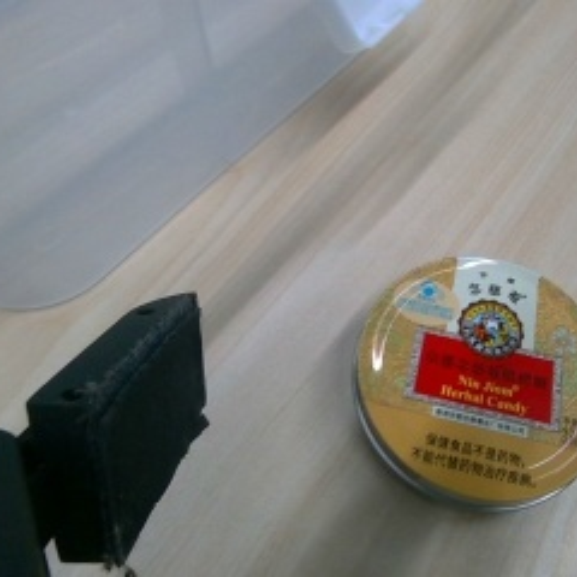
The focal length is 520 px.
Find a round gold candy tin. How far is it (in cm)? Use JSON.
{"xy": [484, 364], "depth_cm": 14.1}
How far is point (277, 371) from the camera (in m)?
0.163
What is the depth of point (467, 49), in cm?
24.5
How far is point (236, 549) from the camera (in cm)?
13.8
